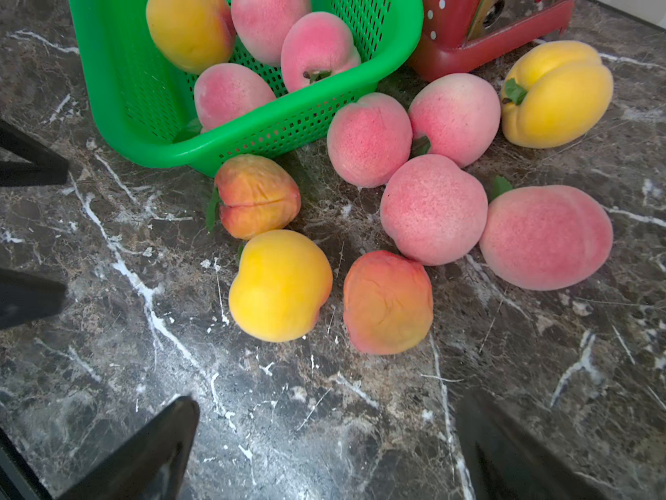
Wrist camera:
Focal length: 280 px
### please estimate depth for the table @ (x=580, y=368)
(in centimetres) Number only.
23.9

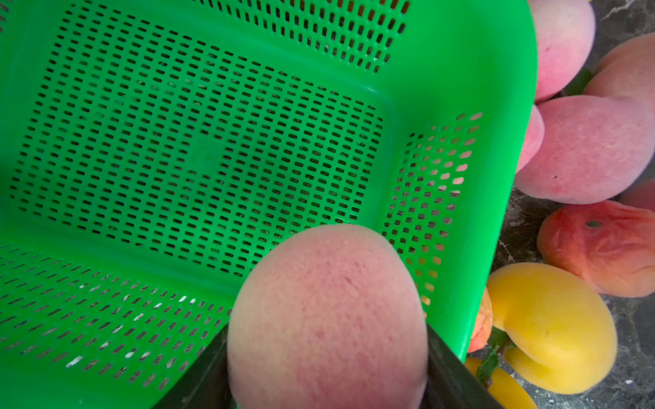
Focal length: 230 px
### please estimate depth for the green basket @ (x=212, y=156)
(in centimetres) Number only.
19.1

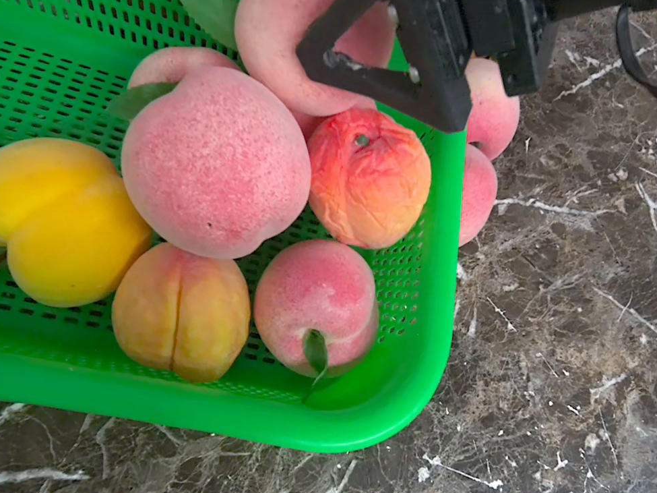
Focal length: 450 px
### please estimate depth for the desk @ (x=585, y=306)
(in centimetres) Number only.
36.9

